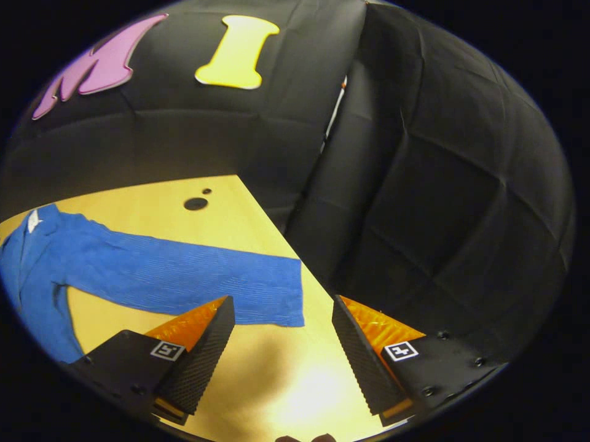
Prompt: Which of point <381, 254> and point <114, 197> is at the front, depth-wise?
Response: Point <114, 197>.

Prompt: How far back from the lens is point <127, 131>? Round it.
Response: Roughly 28 centimeters.

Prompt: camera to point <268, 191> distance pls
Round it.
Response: Roughly 66 centimeters.

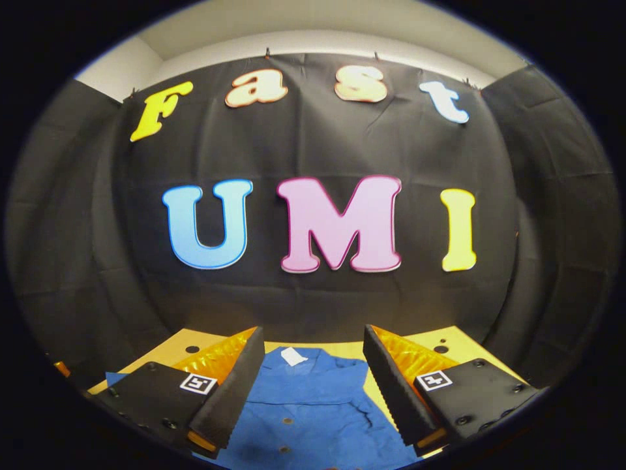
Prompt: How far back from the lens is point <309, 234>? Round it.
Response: Roughly 59 centimeters.

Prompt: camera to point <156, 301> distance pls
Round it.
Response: Roughly 62 centimeters.

